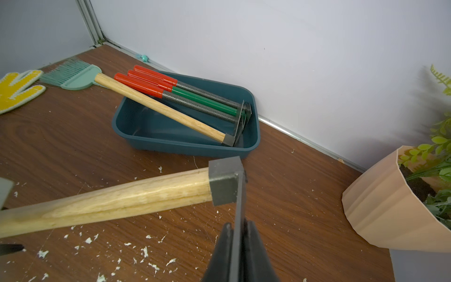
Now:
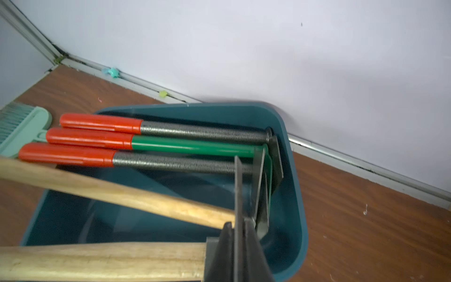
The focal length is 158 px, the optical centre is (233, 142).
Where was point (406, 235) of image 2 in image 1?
[310, 164]
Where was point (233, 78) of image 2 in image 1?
[230, 71]
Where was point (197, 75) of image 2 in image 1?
[209, 66]
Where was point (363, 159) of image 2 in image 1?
[295, 129]
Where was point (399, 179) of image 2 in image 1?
[312, 141]
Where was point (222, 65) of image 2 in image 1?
[225, 62]
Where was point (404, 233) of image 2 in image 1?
[310, 163]
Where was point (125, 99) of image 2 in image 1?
hidden
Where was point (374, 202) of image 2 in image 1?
[297, 149]
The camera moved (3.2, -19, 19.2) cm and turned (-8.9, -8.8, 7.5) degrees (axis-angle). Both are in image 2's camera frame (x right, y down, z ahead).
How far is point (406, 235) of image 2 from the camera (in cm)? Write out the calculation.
In image 1: (310, 164)
Lens distortion: small, but non-square pixels can throw off triangulation
Depth by eye ≈ 25.7 cm
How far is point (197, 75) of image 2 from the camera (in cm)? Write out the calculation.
In image 1: (209, 66)
Lens distortion: small, but non-square pixels can throw off triangulation
Depth by eye ≈ 30.9 cm
